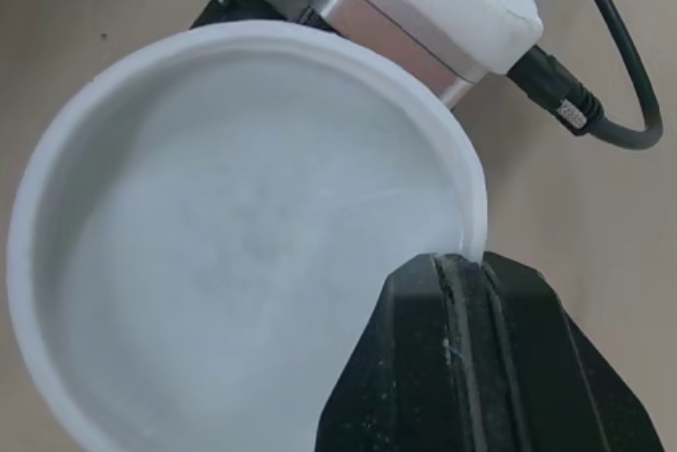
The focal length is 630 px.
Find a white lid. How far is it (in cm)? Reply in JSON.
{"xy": [221, 201], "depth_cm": 10.2}
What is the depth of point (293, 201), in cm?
10.4
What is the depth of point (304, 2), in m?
0.147
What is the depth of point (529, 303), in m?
0.073
